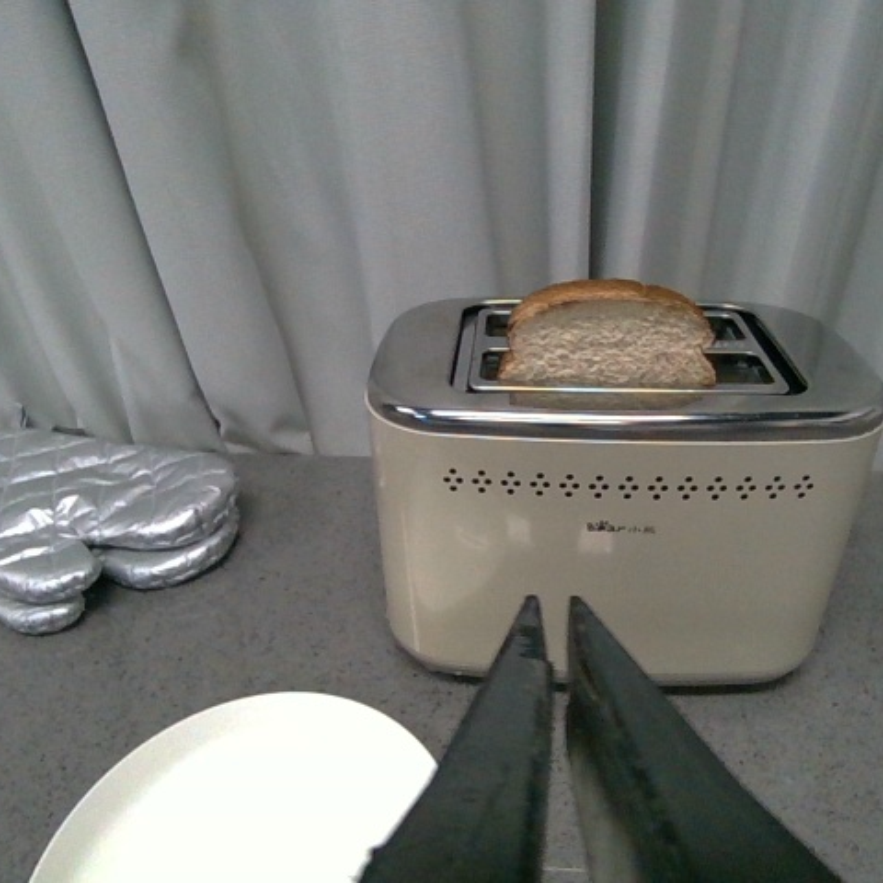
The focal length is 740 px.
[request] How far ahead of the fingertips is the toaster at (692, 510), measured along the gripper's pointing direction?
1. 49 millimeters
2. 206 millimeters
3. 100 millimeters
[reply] 2.
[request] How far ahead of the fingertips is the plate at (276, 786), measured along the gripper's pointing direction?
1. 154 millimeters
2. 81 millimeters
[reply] 1.
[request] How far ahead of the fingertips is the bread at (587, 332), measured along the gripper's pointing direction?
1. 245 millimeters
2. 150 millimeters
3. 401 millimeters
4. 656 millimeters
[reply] 1.
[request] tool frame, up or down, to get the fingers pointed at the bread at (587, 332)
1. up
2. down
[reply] 2.
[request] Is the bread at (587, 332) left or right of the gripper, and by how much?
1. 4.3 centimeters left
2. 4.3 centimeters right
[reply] 2.
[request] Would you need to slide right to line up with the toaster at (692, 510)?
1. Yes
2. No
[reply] 1.
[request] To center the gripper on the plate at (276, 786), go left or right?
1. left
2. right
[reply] 1.
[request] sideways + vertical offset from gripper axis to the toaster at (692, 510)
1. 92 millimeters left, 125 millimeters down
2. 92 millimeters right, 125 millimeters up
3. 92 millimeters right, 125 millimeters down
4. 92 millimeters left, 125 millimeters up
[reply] 3.
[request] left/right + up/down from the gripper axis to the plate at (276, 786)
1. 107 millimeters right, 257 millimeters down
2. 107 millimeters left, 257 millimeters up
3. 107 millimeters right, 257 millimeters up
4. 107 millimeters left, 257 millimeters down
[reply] 4.
